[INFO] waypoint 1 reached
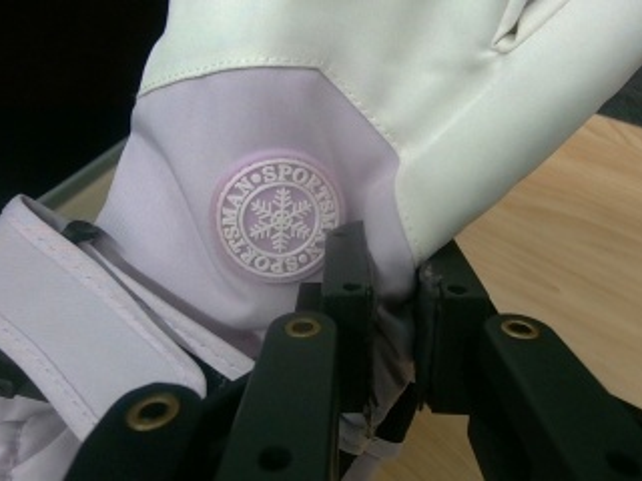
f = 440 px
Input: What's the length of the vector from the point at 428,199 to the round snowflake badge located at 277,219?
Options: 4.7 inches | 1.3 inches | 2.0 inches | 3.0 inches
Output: 1.3 inches
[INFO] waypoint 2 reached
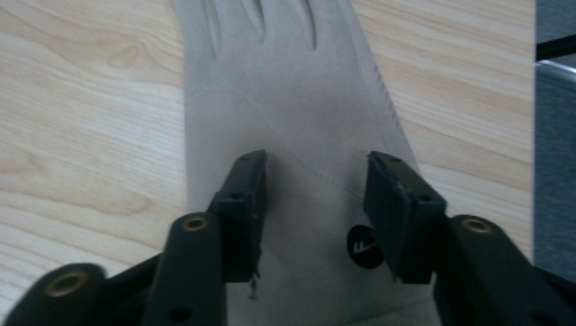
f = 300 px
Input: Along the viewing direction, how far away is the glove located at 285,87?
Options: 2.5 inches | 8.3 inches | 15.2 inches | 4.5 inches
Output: 4.5 inches
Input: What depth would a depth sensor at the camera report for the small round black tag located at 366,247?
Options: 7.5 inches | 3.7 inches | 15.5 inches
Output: 3.7 inches
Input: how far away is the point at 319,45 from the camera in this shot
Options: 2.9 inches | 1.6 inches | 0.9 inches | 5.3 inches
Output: 5.3 inches
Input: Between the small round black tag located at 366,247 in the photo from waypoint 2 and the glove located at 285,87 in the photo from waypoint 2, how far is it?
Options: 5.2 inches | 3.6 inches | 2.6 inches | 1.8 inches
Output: 2.6 inches
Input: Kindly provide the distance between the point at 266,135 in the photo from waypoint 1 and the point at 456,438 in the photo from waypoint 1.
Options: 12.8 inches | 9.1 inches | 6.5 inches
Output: 9.1 inches
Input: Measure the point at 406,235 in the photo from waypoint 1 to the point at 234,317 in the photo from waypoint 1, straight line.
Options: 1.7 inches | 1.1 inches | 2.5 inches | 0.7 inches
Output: 1.7 inches
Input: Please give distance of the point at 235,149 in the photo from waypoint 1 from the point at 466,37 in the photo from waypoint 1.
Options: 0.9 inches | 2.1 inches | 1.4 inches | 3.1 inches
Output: 2.1 inches
